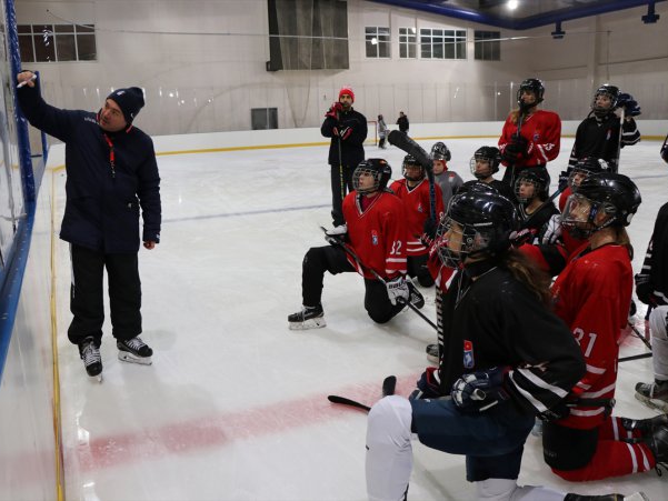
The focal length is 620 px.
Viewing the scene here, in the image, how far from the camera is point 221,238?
18.8ft

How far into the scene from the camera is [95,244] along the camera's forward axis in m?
2.77

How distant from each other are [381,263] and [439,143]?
169 cm

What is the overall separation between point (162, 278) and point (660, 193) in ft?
19.9

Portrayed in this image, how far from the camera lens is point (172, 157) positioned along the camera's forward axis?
563 inches

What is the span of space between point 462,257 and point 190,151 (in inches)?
569

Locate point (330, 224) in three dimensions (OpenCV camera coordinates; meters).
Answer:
(-0.03, -0.26, 6.30)

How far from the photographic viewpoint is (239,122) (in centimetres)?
1780

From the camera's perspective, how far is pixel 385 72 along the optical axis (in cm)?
1994

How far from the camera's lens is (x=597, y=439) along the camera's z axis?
1.98m

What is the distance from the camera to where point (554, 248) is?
275 cm

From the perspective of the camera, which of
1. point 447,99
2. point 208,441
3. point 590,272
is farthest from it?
point 447,99

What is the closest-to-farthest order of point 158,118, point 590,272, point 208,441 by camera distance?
1. point 590,272
2. point 208,441
3. point 158,118

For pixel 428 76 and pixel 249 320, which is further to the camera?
pixel 428 76

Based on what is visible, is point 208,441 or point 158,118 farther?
point 158,118

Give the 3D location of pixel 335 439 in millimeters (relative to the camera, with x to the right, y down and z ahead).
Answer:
(4, 705, 2302)

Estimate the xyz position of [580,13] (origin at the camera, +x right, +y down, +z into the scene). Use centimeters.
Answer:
(775, -744, 1957)

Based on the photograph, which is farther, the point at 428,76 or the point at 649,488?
the point at 428,76

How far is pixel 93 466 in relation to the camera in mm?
2132

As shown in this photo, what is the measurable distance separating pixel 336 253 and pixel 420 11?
18.9 m

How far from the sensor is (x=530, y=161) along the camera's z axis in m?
4.65

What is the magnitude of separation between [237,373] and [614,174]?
71.7 inches

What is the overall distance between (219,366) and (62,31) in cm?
1594
